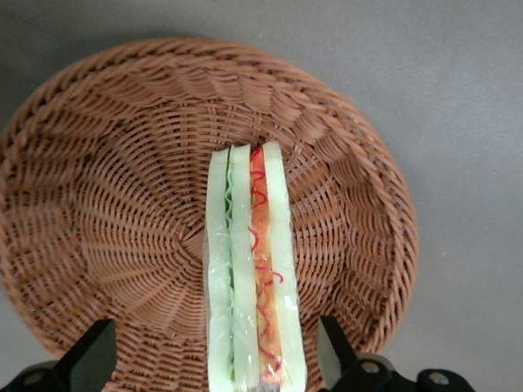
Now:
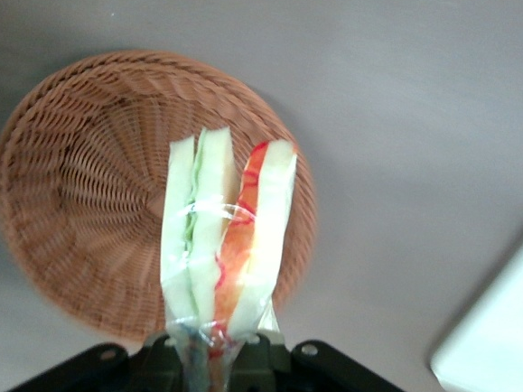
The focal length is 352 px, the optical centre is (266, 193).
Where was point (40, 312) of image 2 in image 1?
[33, 346]
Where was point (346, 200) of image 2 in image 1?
[439, 258]
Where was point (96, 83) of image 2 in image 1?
[138, 79]
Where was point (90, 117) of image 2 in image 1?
[122, 121]
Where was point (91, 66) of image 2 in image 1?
[135, 55]
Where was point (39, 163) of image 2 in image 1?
[48, 176]
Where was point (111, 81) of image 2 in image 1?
[159, 78]
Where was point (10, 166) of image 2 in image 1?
[8, 180]
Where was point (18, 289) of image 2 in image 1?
[9, 318]
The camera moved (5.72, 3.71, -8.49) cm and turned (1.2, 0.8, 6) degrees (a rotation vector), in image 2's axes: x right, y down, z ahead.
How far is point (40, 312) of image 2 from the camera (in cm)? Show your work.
Match in image 1: (33, 346)
Lens distortion: small
Without the rotation = (33, 346) rotated by (-1.2, -0.8, -6) degrees = (42, 381)
Parallax in y = 381 - 312 = 69 px
Pixels from centre = 381 - 193 = 188 px
Depth = (focal length · move down - pixels from centre · move ahead) / parallax = (352 · 3.71 - 188 · (-8.49)) / 69 = (1305.92 - (-1596.12)) / 69 = 2902.04 / 69 = 42.1 cm
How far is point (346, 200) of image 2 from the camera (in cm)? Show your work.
Match in image 1: (439, 258)
Lens distortion: small
Without the rotation = (439, 258) rotated by (-1.2, -0.8, -6) degrees = (440, 247)
Parallax in x = 440 - 346 = 94 px
Pixels from centre = 440 - 266 = 174 px
Depth = (focal length · move right - pixels from centre · move ahead) / parallax = (352 · 5.72 - 174 · (-8.49)) / 94 = (2013.44 - (-1477.26)) / 94 = 3490.7 / 94 = 37.1 cm
